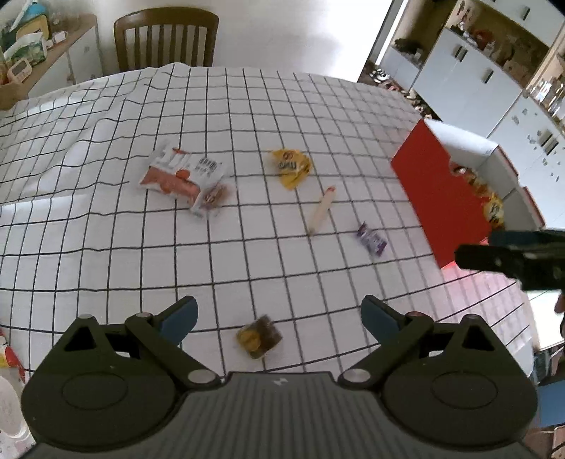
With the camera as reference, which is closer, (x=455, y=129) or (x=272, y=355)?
(x=272, y=355)

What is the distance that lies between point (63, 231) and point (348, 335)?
1.158 ft

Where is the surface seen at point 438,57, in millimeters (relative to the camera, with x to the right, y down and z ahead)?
(1437, -1622, 1662)

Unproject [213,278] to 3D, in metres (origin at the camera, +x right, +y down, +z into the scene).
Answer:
(-0.067, 0.043, 0.260)

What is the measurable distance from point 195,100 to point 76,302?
0.363 m

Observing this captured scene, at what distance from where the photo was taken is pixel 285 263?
0.286m

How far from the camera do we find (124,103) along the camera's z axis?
356mm

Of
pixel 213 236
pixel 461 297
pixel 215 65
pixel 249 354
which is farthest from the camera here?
pixel 215 65

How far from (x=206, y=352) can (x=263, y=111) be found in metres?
0.375

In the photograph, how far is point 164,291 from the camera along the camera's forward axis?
0.242 metres

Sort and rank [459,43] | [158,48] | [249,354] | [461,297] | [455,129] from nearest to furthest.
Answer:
[249,354], [461,297], [455,129], [158,48], [459,43]

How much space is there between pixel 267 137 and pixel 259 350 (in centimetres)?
29.9

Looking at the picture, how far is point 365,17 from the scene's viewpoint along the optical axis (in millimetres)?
863

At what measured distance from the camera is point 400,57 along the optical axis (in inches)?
83.35

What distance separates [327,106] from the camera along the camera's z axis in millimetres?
468

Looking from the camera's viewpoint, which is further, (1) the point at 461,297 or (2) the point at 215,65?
(2) the point at 215,65

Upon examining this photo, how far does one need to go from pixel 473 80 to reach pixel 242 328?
239.3 centimetres

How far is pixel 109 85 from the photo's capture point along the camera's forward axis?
38.5 centimetres

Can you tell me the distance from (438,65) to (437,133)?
224.6 centimetres

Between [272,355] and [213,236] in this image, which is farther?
[213,236]

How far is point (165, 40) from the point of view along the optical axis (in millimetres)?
785

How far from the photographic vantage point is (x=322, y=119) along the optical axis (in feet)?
1.439

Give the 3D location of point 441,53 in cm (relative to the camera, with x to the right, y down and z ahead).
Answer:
(145.4, -164.0, 160.9)
